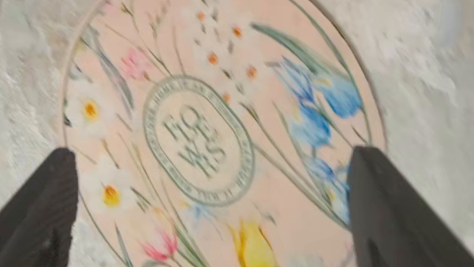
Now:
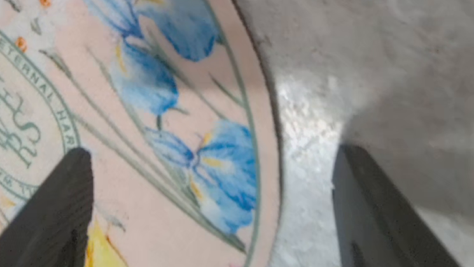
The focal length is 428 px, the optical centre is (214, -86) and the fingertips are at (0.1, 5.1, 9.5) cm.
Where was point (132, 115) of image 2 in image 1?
[296, 146]
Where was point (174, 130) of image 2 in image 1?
[323, 157]
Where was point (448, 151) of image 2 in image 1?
out of view
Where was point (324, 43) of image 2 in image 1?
[416, 115]
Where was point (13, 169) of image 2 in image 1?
[195, 180]
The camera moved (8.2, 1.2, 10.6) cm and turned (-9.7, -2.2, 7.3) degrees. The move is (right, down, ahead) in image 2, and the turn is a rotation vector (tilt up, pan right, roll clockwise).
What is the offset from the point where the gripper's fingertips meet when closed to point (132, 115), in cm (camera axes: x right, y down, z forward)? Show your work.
In image 1: (296, 146)
Lens distortion: small
Corrected for the turn = (296, 146) rotated by (9.7, 2.2, -7.3) degrees = (330, 49)
Parallax in x = 330 − 132 = 198 px
Pixels from centre = 330 − 214 = 116 px
Depth = (focal length × move right − pixels from centre × move ahead) / parallax = (428 × 8.2 − 116 × 10.6) / 198 = (3509.6 − 1229.6) / 198 = 2280 / 198 = 11.5 cm
Right of the camera ≈ -2.2 cm
Down from the camera ≈ 5.0 cm
Offset = (right, down, depth) − fingertips = (-2.2, 5.0, 11.5) − (0.1, 5.1, 9.5) = (-2.3, -0.1, 2.0) cm
Between the fingers? no
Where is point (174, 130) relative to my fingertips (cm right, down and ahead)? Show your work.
In image 1: (323, 157)
Lens distortion: small
Corrected for the turn = (323, 157) rotated by (9.7, 2.2, -7.3) degrees = (356, 56)
Parallax in x = 356 − 174 = 182 px
Pixels from centre = 356 − 214 = 142 px
Depth = (focal length × move right − pixels from centre × move ahead) / parallax = (428 × 8.2 − 142 × 10.6) / 182 = (3509.6 − 1505.2) / 182 = 2004.4 / 182 = 11.0 cm
Right of the camera ≈ -1.0 cm
Down from the camera ≈ 5.2 cm
Offset = (right, down, depth) − fingertips = (-1.0, 5.2, 11.0) − (0.1, 5.1, 9.5) = (-1.1, 0.1, 1.5) cm
Between the fingers? maybe
